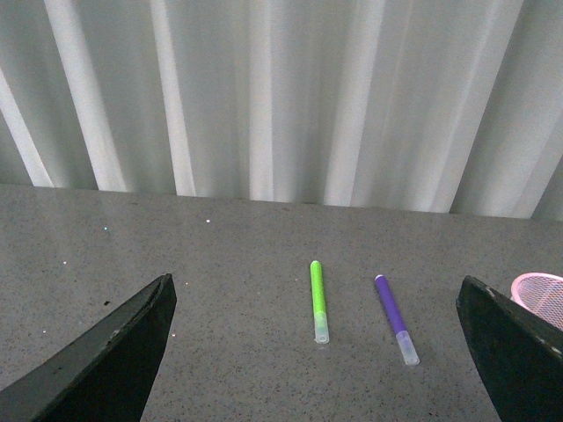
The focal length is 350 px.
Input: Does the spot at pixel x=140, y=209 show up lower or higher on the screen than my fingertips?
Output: Higher.
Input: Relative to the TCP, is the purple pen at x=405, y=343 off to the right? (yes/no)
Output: Yes.
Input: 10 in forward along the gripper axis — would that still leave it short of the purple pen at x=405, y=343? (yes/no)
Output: No.
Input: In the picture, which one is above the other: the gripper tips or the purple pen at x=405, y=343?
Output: The gripper tips.
